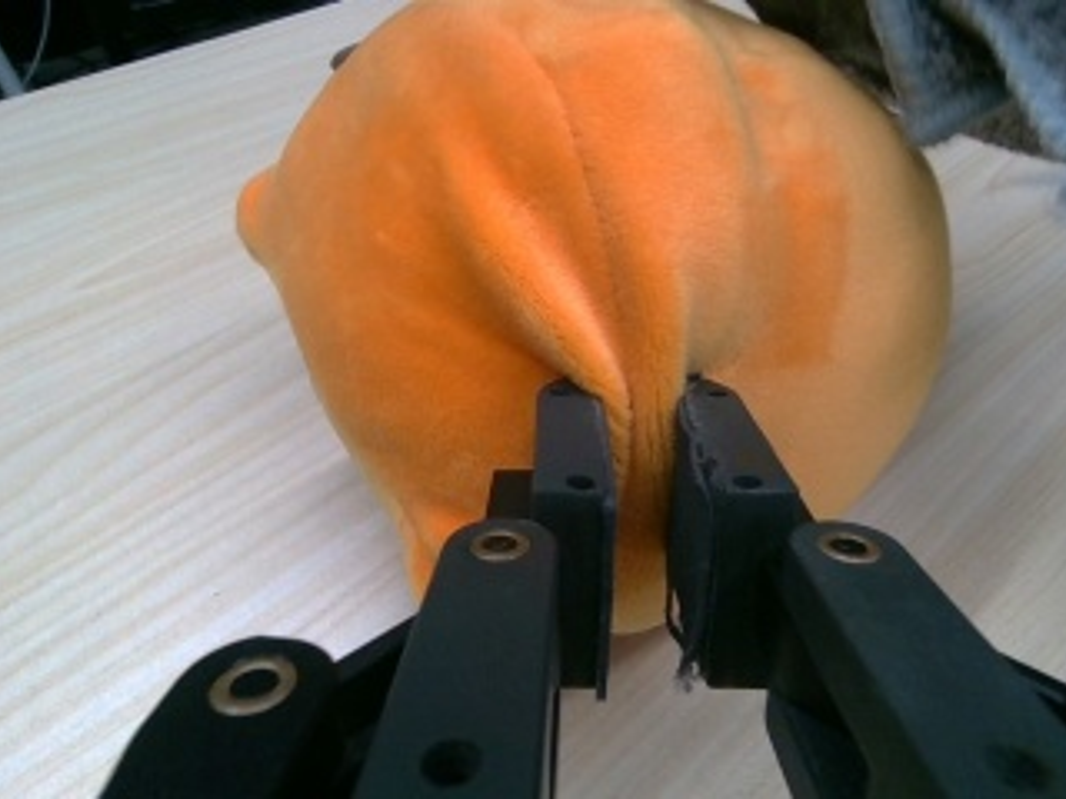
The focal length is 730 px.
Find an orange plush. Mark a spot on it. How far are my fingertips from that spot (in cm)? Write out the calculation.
Where the fingertips would meet: pixel (631, 447), depth: about 11.4 cm
Orange plush: pixel (564, 214), depth: about 10.6 cm
Ahead = object depth - fingertip depth = 10.6 - 11.4 = -0.8 cm
Right of the fingertips: about -1.0 cm
Down from the fingertips: about -3.5 cm
Distance = sqrt(ahead^2 + right^2 + down^2) = sqrt((-0.8)^2 + (-1.0)^2 + (-3.5)^2) = 3.7 cm
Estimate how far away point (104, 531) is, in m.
0.177
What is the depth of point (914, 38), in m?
0.132
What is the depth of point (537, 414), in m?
0.091
